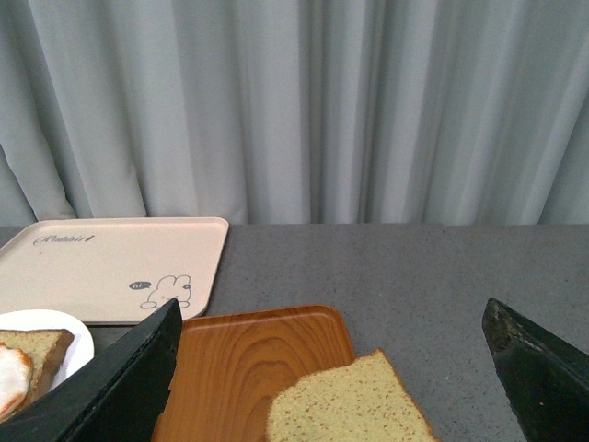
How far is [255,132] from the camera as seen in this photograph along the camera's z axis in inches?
25.04

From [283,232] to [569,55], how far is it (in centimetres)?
53.5

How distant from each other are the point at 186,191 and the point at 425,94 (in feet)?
1.470

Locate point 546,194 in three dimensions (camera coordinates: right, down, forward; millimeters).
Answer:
(469, -57, 677)

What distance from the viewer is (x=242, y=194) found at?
690 millimetres

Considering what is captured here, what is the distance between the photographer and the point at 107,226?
2.295ft

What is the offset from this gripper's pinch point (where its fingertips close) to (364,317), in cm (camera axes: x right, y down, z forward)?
(8.6, 10.0, 39.1)

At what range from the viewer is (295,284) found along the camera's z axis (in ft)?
1.820

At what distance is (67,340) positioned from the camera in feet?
1.367

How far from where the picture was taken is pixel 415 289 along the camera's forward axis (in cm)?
53.8

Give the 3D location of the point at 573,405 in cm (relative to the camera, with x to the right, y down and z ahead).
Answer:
(5.5, 3.5, 7.1)

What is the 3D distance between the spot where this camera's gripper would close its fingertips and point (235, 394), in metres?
0.344

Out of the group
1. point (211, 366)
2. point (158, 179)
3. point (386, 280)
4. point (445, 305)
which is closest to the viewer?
point (211, 366)

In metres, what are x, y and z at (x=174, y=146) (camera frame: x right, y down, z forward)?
(-0.207, -0.135, 0.627)

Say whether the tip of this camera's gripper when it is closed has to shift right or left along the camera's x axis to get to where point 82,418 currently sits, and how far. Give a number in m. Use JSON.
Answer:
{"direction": "left", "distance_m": 0.043}

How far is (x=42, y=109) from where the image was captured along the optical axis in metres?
0.608

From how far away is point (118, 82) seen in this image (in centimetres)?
58.8

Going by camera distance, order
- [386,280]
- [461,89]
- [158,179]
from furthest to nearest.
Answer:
[158,179] > [461,89] > [386,280]

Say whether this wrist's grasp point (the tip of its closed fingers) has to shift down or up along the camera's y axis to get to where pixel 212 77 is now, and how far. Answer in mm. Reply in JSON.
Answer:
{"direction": "up", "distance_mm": 254}

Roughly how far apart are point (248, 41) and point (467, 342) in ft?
1.727

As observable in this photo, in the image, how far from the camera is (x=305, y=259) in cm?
61.0

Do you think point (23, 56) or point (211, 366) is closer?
point (211, 366)

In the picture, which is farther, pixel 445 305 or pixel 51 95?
pixel 51 95

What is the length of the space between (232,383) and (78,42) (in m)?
0.524

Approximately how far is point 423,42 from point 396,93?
0.279 ft

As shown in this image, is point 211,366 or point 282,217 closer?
point 211,366

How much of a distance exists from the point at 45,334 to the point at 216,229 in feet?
1.081
